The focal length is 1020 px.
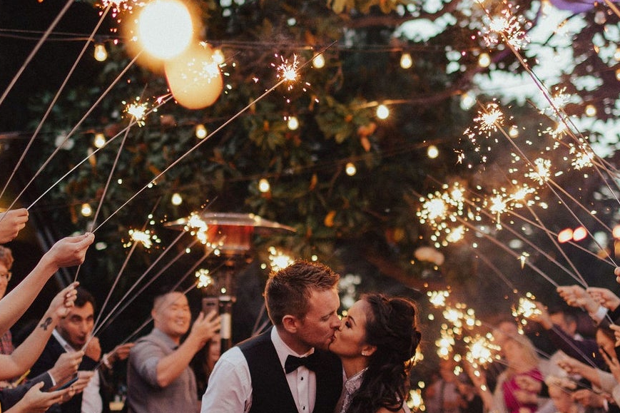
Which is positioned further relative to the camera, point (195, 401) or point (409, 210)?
point (409, 210)

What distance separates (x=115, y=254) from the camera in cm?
1074

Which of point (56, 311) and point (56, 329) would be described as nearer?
point (56, 311)

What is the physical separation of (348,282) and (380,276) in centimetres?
85

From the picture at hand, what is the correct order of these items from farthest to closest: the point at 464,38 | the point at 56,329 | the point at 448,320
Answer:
the point at 448,320, the point at 464,38, the point at 56,329

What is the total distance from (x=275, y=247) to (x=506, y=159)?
2.40 metres

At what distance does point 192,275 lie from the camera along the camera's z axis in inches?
453

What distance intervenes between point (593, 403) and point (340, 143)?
11.7 feet

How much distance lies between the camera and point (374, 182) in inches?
413

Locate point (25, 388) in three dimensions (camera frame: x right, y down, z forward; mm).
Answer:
(-1384, 883, 4978)

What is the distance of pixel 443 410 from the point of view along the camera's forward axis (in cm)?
1161

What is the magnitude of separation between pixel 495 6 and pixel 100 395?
495cm

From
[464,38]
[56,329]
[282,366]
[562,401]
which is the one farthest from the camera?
[464,38]

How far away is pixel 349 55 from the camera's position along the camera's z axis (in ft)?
38.7

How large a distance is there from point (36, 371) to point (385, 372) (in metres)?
3.69

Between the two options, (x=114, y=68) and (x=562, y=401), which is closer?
(x=562, y=401)

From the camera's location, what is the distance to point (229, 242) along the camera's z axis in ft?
23.3

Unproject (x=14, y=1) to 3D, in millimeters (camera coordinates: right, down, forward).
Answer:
(-3868, -2692, 13289)

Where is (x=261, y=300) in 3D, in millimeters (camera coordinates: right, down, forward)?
(-601, 1164, 12658)

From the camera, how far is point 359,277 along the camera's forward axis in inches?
632

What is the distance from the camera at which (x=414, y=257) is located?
11296mm

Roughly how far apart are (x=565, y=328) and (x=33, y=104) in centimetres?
646

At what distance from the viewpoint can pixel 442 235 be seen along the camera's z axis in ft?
35.1
